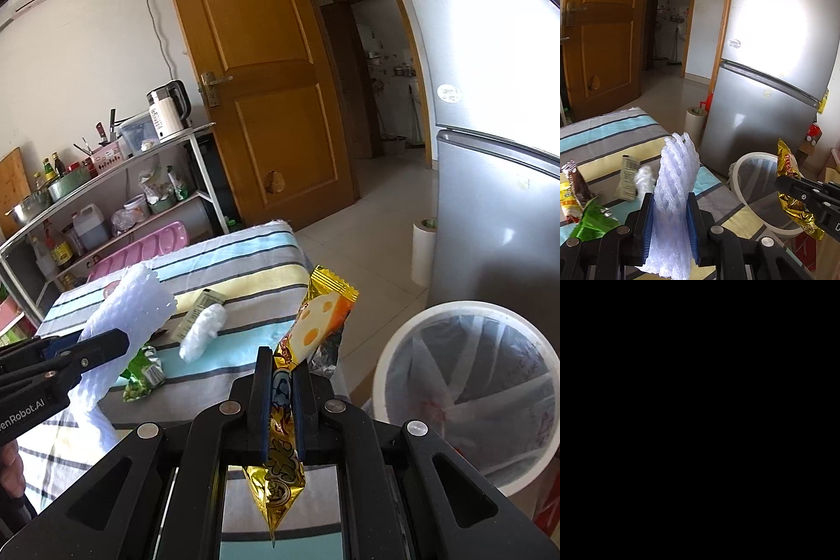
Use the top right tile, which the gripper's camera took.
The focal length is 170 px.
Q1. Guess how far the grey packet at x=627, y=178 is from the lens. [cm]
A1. The camera is 22.3cm from the grey packet at x=627, y=178.

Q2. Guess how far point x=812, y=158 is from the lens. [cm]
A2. The camera is 120.5cm from point x=812, y=158.

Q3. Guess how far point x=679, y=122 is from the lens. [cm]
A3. The camera is 141.0cm from point x=679, y=122.

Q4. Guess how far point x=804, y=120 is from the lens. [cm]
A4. The camera is 63.6cm from point x=804, y=120.

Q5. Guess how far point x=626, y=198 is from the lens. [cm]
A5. The camera is 19.9cm from point x=626, y=198.

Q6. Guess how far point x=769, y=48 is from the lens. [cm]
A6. The camera is 56.6cm from point x=769, y=48.

